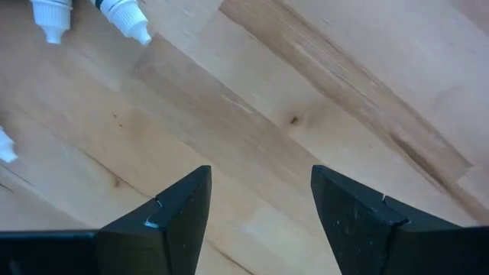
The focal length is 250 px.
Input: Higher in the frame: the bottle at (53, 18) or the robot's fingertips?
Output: The bottle at (53, 18)
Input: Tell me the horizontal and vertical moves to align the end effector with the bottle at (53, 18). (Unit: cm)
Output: Left: 10.6 centimetres; up: 6.8 centimetres
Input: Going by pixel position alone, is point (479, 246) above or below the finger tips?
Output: Below
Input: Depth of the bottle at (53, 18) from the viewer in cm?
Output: 12.4 centimetres
